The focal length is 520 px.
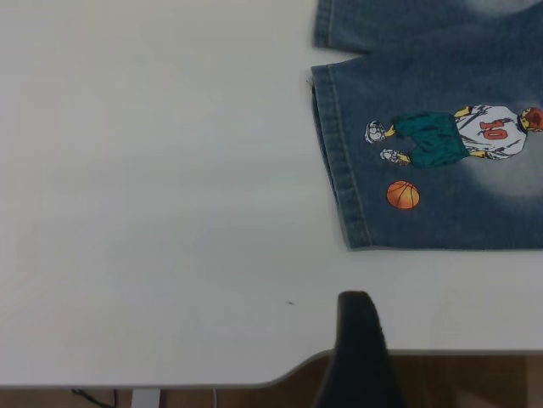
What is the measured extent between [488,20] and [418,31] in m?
0.07

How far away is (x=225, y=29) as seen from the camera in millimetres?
545

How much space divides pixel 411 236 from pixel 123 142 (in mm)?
264

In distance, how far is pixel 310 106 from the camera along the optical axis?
49.2 centimetres

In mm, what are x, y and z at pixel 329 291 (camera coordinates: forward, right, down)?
(398, 40, 63)

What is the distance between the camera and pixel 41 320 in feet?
1.25

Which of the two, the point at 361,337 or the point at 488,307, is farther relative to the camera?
the point at 488,307

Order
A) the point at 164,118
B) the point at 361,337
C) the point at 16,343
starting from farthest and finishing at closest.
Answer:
the point at 164,118
the point at 16,343
the point at 361,337

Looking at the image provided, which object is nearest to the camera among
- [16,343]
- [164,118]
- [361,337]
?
[361,337]

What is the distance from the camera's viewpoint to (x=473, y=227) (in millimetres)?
426

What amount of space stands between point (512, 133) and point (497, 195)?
0.07 m

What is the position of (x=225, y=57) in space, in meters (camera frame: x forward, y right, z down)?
(0.523, -0.052, -0.153)

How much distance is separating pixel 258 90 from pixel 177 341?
250 mm

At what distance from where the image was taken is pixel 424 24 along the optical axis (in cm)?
52.7

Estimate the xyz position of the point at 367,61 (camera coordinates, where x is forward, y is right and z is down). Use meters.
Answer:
(0.503, 0.087, -0.142)

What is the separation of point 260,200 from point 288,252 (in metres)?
0.05

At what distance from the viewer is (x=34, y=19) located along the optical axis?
1.793 ft

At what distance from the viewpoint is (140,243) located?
41.6 centimetres

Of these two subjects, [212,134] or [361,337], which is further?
[212,134]

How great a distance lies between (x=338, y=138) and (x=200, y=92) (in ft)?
0.46

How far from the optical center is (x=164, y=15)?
55.5 centimetres

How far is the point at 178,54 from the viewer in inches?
20.66
